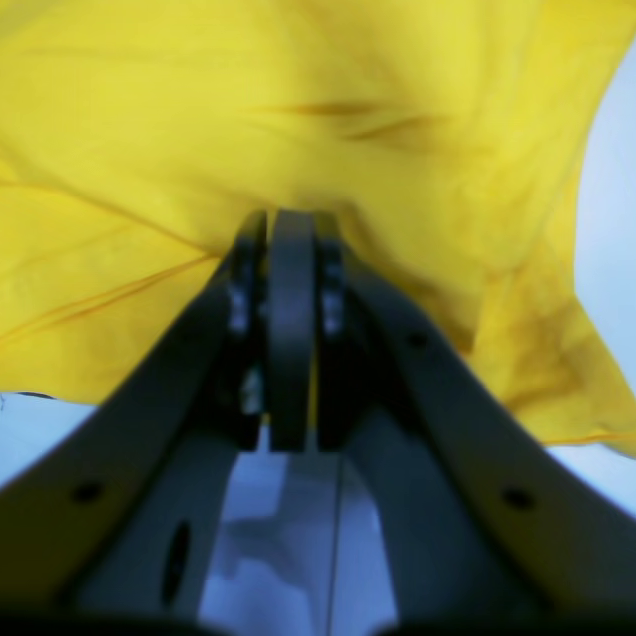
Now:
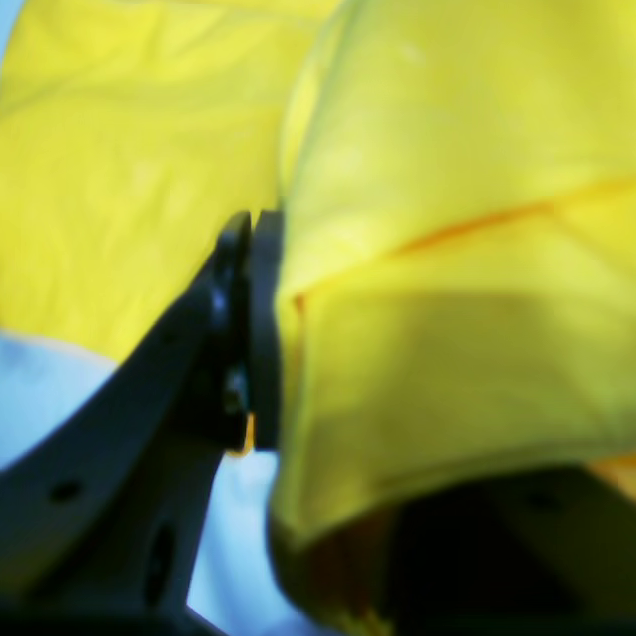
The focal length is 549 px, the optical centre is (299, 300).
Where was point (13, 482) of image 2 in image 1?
on the gripper
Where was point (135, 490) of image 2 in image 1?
on the gripper
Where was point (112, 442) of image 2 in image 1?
on the gripper
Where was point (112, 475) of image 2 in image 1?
on the gripper
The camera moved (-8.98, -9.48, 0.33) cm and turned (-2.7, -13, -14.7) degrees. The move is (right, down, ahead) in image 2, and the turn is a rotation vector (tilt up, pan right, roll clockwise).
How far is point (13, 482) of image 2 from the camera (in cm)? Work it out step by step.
Match in image 1: it moves with the camera, so can't triangulate
Estimated depth ~ 6.0 cm
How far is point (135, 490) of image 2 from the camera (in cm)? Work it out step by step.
Match in image 1: it moves with the camera, so can't triangulate
Estimated depth ~ 6.3 cm
